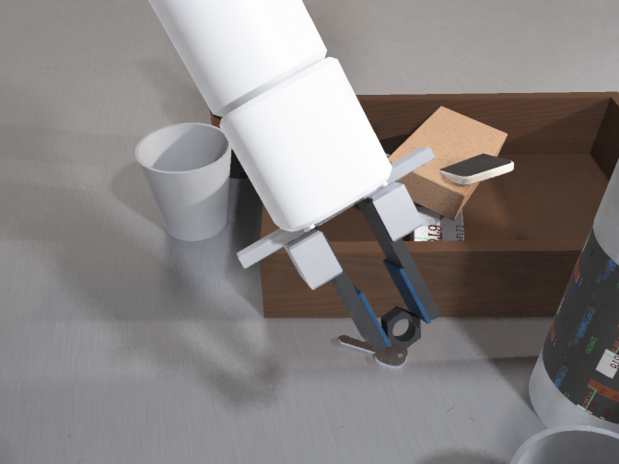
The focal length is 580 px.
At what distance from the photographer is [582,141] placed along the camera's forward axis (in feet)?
2.201

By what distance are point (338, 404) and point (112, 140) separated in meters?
0.461

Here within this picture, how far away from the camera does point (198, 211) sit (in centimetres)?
54.0

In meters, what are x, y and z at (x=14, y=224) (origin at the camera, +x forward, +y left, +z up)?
(0.589, 0.305, 0.008)

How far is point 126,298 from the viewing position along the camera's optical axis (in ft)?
1.670

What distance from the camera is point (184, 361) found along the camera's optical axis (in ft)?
1.499

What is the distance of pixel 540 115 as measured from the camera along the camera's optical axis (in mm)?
649

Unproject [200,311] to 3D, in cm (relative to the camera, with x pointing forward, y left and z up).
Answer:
(49.7, 9.4, -6.9)

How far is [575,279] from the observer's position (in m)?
0.361

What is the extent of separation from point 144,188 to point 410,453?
401 millimetres

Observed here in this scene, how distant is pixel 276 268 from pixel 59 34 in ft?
2.503

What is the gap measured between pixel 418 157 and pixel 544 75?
694 millimetres

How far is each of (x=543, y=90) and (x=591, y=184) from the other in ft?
0.752

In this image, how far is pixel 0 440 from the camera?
404mm

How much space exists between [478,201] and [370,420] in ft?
0.950

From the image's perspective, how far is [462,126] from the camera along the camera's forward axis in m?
0.595

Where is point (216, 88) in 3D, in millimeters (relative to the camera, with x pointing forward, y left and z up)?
(221, 36, 55)

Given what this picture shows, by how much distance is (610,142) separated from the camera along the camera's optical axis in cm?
63.8
